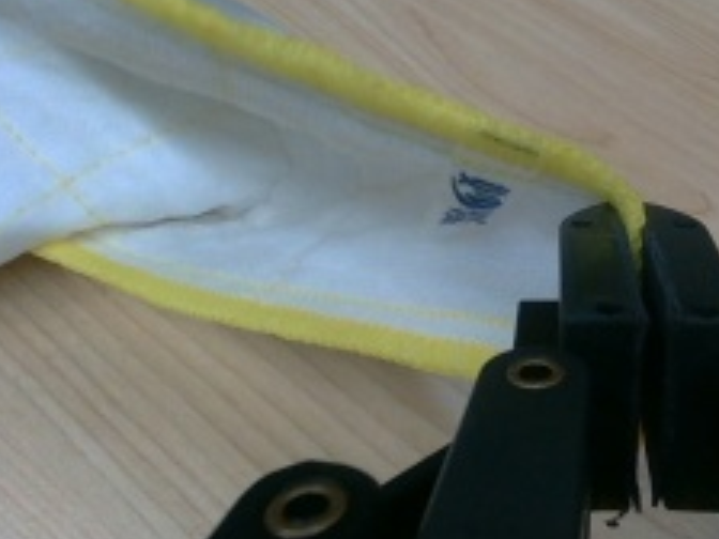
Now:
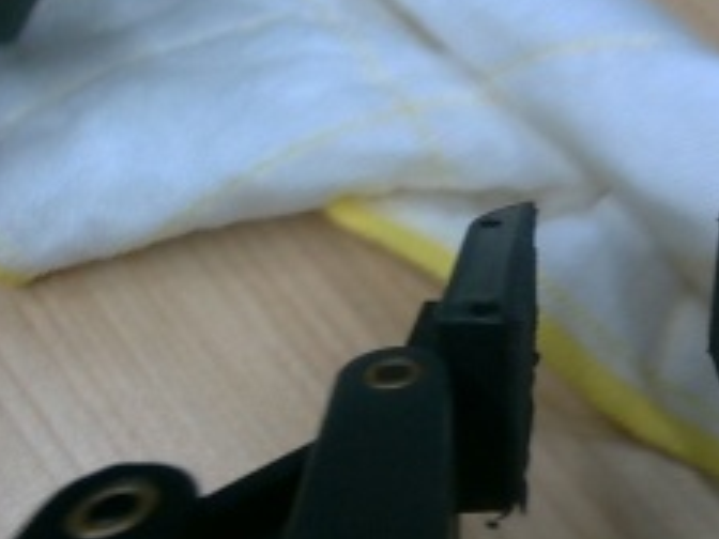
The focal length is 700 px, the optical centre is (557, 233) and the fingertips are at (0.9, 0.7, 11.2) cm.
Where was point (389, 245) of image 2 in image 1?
[117, 282]
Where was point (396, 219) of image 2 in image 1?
[111, 258]
